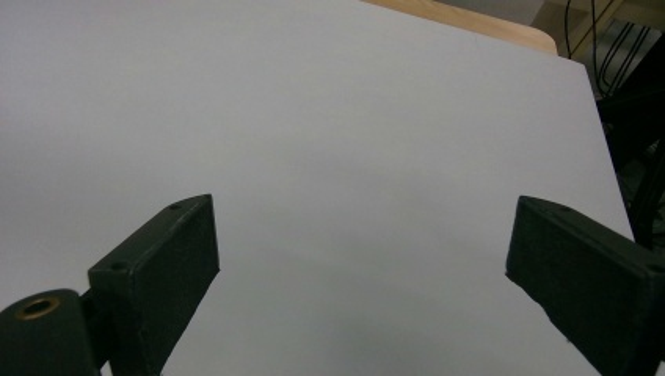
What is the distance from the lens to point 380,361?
0.440 ft

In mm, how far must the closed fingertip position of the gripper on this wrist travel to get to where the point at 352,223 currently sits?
60

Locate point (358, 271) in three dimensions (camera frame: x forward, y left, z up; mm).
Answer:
(156, -12, -39)

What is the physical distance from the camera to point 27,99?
199mm

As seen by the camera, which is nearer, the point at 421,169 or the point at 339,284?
the point at 339,284

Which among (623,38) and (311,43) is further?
(623,38)

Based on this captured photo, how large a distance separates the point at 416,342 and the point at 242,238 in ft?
0.290

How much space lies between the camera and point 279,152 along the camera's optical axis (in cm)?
19.5

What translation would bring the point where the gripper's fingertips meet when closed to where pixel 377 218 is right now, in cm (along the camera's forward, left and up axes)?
(6.3, -1.4, -0.9)

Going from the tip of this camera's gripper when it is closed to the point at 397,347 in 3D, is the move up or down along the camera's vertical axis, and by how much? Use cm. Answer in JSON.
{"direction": "down", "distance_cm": 5.8}

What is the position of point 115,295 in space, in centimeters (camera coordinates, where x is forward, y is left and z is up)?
(6.0, 3.8, -1.9)

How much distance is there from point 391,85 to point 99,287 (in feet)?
0.731

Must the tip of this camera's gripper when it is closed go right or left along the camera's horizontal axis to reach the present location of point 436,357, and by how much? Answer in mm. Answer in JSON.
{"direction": "right", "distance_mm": 33}

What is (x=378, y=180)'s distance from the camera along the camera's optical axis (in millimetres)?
190

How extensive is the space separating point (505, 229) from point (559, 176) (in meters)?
0.063

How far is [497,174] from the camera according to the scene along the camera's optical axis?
203mm

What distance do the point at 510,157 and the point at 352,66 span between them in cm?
12.7

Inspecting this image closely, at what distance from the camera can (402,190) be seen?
0.188 meters

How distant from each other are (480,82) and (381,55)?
0.258 feet

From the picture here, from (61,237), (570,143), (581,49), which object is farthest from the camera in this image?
(581,49)

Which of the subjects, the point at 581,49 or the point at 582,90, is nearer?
the point at 582,90

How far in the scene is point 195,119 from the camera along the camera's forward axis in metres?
0.203

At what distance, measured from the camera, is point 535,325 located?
0.489 ft

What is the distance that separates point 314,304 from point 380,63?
19.1 centimetres

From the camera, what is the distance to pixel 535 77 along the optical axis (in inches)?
10.78

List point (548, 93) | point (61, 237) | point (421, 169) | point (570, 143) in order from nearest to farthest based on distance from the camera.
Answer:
point (61, 237)
point (421, 169)
point (570, 143)
point (548, 93)

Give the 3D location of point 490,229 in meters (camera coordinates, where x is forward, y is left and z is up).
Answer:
(0.178, -0.083, -0.022)
